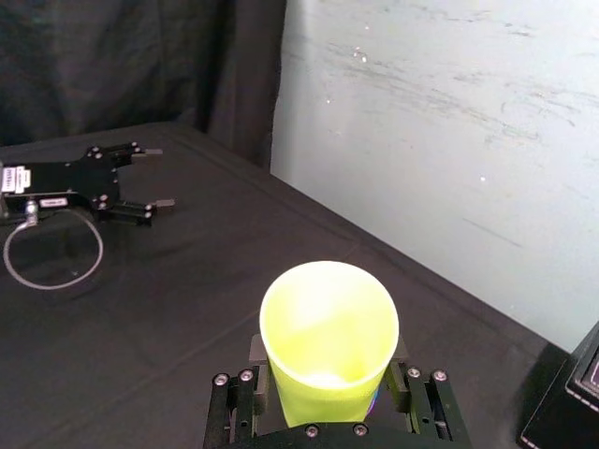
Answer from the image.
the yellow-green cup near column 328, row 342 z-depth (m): 0.188
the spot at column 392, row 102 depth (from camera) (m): 0.744
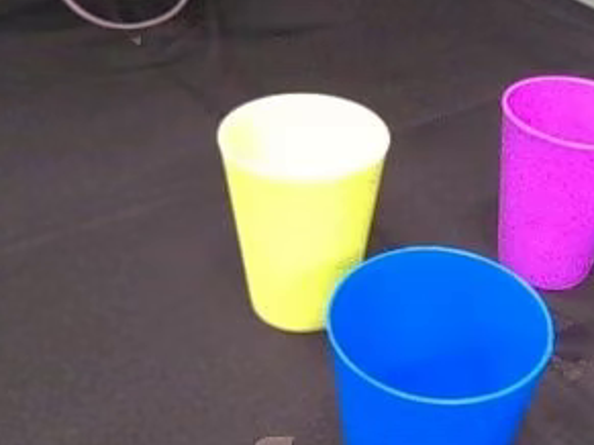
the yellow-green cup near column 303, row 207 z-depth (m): 0.284
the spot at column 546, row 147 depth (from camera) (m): 0.306
